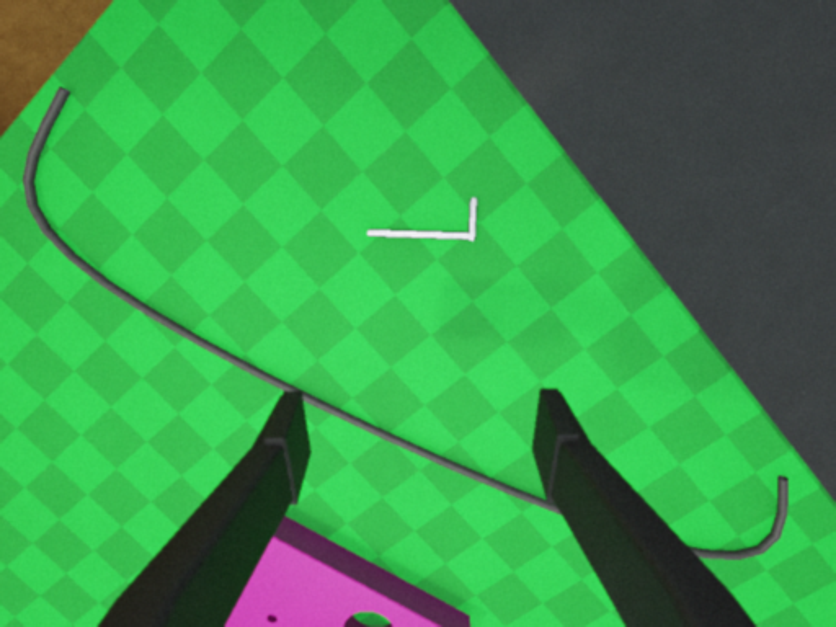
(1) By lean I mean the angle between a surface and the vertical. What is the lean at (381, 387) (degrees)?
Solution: 90
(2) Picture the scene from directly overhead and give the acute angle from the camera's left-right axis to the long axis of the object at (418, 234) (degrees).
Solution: 2
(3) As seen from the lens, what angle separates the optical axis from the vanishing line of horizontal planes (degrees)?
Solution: 76
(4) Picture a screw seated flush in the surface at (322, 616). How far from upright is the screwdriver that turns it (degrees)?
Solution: 0
